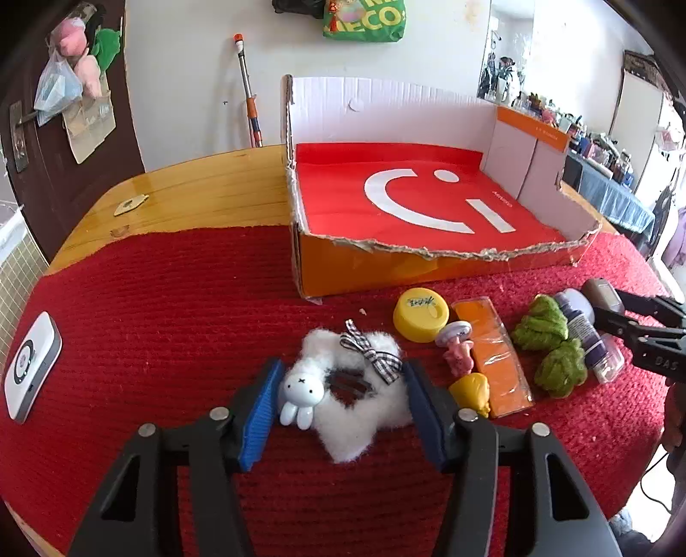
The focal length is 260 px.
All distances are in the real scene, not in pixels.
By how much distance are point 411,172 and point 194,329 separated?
0.902 feet

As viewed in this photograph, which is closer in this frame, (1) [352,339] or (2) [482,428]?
(2) [482,428]

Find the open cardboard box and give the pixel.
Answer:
(429, 262)

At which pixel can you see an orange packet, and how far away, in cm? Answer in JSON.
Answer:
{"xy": [493, 351], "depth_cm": 12.3}

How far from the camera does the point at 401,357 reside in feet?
0.415

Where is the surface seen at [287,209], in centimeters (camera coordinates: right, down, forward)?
(-5.0, -7.9, 22.2)

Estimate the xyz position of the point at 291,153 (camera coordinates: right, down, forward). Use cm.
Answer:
(-3.7, -10.3, 16.4)

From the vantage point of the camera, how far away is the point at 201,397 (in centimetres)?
10.8

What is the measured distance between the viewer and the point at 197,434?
0.062 meters

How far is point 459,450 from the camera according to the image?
0.206ft

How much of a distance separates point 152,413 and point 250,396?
70 mm

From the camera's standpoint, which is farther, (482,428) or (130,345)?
(130,345)

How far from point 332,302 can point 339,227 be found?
70 millimetres

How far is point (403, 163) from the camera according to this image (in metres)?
0.289

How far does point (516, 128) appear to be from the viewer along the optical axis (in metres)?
0.224

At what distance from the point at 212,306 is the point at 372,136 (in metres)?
0.253

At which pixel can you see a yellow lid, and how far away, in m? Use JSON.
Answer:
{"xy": [421, 315], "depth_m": 0.131}

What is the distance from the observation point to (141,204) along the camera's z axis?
244 mm

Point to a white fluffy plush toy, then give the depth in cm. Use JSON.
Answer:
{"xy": [356, 411], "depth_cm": 10.2}

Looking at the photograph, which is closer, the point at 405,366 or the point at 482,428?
the point at 482,428

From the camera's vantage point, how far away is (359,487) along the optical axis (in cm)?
8.8
